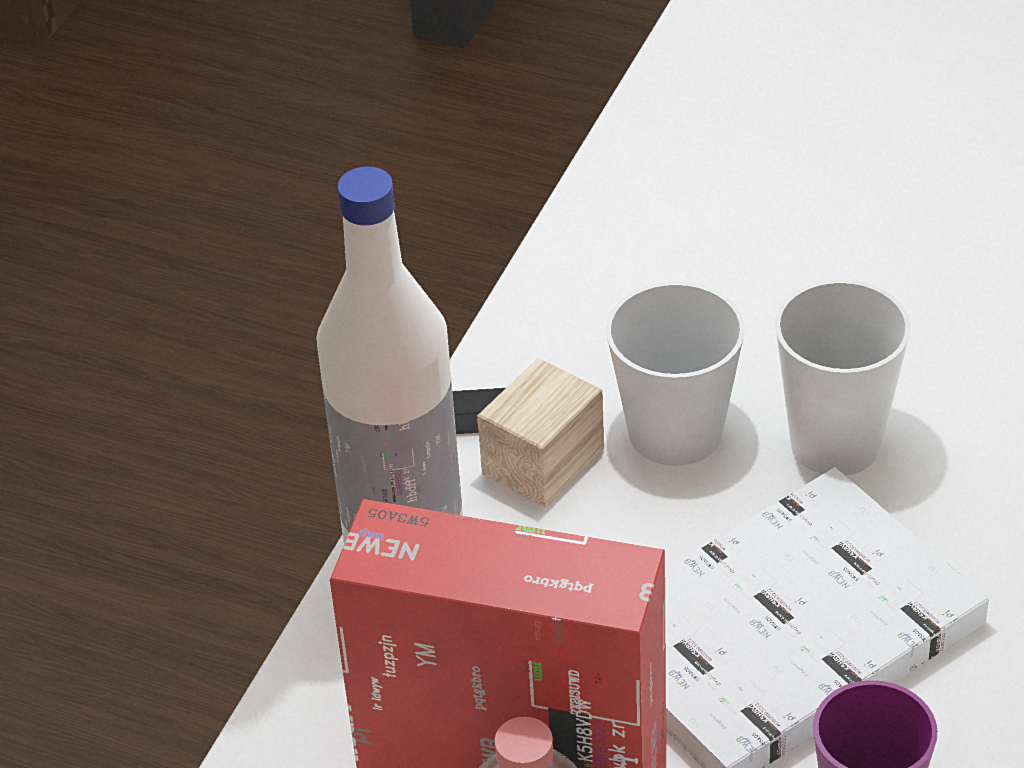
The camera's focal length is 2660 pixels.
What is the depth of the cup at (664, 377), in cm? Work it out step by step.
Actual size ≈ 11.7 cm
Edge pixels: (647, 458), (685, 282)
Size in pixels = √((685 − 647)² + (458 − 282)²) = 180 px
Distance = focal length × actual size ÷ size in pixels = 2660 × 11.7 ÷ 180 = 172.9 cm
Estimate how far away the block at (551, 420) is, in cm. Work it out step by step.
Actual size ≈ 8.7 cm
Edge pixels: (494, 479), (587, 383)
Size in pixels = √((587 − 494)² + (479 − 383)²) = 134 px
Distance = focal length × actual size ÷ size in pixels = 2660 × 8.7 ÷ 134 = 172.7 cm
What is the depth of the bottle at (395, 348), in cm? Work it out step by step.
Actual size ≈ 7.4 cm
Edge pixels: (319, 359), (447, 342)
Size in pixels = √((447 − 319)² + (359 − 342)²) = 129 px
Distance = focal length × actual size ÷ size in pixels = 2660 × 7.4 ÷ 129 = 152.6 cm
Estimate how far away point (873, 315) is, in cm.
168.0
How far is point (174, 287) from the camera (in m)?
3.079
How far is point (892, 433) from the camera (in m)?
1.726
